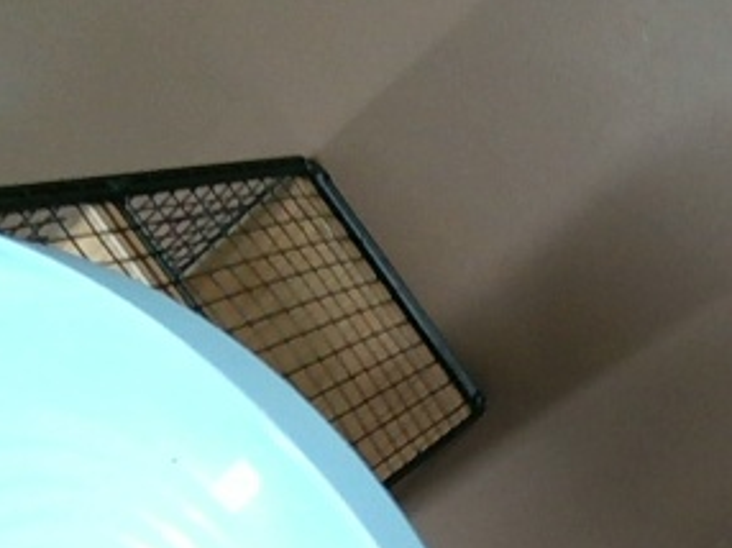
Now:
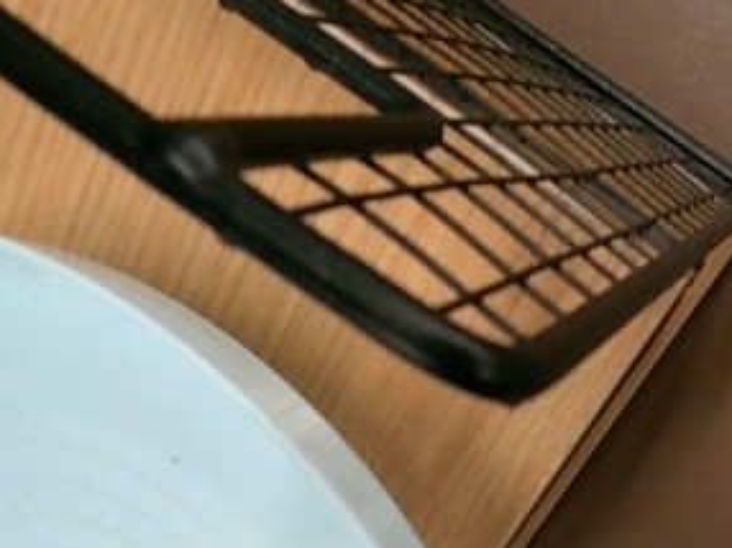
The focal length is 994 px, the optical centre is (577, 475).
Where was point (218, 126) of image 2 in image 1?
moved
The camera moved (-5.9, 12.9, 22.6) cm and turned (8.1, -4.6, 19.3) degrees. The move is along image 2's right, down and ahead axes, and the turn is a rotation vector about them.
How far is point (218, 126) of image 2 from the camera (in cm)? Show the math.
Match in image 1: it moved, so can't triangulate
Depth by eye ≈ 7.1 cm
